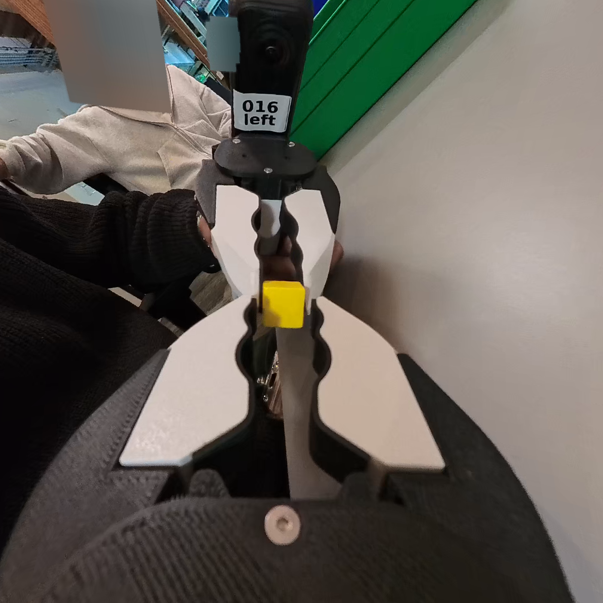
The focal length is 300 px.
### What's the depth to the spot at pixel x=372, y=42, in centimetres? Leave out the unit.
35.8

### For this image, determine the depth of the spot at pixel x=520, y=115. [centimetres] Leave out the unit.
20.8

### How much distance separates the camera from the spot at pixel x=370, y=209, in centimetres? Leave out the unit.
26.7

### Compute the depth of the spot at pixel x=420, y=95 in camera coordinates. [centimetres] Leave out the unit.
32.8

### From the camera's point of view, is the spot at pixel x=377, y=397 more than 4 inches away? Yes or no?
No.

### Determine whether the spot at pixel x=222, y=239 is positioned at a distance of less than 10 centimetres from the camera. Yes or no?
No.

